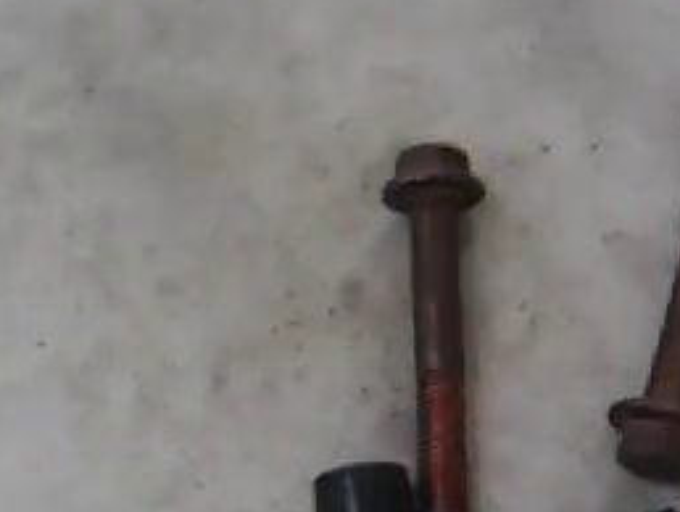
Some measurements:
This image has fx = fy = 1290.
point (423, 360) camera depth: 23.8 cm
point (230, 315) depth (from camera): 25.7 cm
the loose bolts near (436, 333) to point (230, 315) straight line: 4.4 cm
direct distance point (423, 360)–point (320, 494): 3.2 cm
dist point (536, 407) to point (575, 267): 2.9 cm
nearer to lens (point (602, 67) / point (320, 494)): point (320, 494)
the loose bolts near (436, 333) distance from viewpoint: 23.9 cm
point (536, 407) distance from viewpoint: 23.9 cm
